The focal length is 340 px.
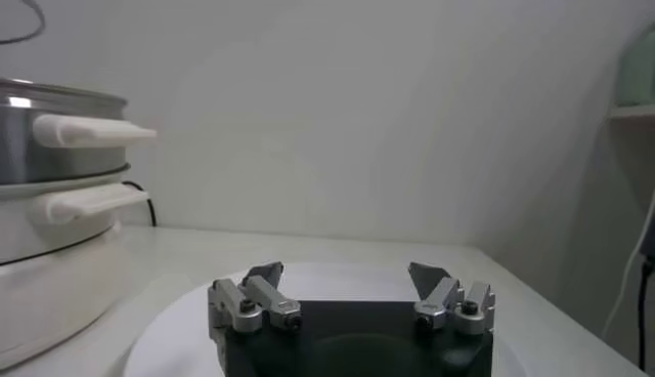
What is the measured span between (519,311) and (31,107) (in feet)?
1.711

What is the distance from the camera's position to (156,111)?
614 mm

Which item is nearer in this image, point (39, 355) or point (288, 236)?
point (39, 355)

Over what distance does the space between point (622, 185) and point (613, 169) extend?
39mm

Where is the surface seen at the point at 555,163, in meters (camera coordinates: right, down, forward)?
(0.422, -0.050, 0.626)

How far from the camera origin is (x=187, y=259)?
0.499 meters

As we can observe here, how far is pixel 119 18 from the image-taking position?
0.581 m

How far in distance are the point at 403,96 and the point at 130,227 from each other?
1.824 feet

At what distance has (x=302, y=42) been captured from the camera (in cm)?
58.2

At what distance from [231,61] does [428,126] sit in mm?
371

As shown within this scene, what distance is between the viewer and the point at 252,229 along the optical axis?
2.105 feet

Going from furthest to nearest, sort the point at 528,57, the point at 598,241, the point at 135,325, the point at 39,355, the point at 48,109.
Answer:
1. the point at 598,241
2. the point at 528,57
3. the point at 135,325
4. the point at 39,355
5. the point at 48,109

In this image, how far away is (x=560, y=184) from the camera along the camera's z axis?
63.4cm

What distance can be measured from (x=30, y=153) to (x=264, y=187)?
0.402 meters

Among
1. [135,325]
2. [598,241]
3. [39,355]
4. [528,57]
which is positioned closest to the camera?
[39,355]

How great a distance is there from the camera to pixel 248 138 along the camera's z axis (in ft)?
2.016

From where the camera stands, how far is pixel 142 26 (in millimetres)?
583

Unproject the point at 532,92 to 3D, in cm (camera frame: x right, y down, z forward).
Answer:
(36.3, -17.5, 59.9)

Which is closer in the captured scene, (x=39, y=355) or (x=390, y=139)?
(x=39, y=355)

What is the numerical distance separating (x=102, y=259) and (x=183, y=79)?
39.4 centimetres

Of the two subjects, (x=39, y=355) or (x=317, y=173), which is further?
(x=317, y=173)

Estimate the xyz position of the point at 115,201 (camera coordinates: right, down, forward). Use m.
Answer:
(-0.184, 0.010, 0.282)

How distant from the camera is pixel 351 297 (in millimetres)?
411
